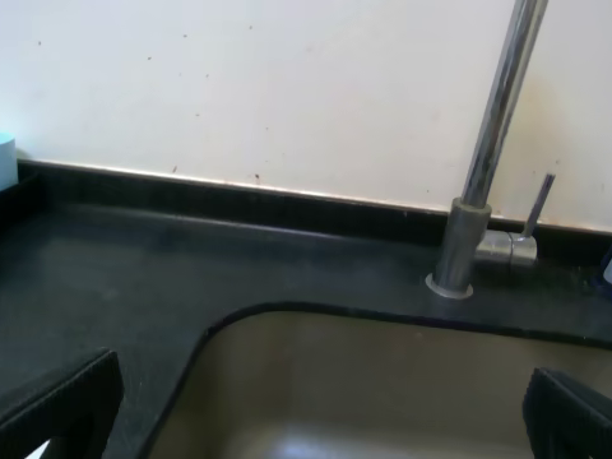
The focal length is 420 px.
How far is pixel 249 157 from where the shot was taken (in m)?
0.504

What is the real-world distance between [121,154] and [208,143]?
110mm

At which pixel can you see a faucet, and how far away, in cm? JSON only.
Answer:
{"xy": [497, 152], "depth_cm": 36.2}

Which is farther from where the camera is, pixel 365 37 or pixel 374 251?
pixel 374 251

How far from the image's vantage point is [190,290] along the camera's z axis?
40.4 cm

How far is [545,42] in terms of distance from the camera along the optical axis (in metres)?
0.425

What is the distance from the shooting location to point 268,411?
368 mm

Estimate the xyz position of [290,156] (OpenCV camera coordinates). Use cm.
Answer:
(-1.8, -8.7, 49.9)

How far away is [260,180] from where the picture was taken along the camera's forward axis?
20.26 inches

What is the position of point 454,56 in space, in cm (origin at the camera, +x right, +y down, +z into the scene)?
(15.7, -18.3, 43.6)

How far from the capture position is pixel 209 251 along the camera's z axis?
46.9 centimetres

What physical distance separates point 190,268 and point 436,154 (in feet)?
0.995

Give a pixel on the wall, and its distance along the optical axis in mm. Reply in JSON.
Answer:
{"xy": [236, 77], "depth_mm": 465}

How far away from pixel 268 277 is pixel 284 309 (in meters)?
0.052

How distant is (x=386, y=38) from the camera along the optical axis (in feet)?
1.427

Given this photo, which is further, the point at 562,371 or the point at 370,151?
the point at 370,151

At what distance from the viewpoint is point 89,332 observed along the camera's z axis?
0.344 metres

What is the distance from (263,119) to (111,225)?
21.9cm

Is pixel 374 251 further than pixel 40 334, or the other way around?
pixel 374 251
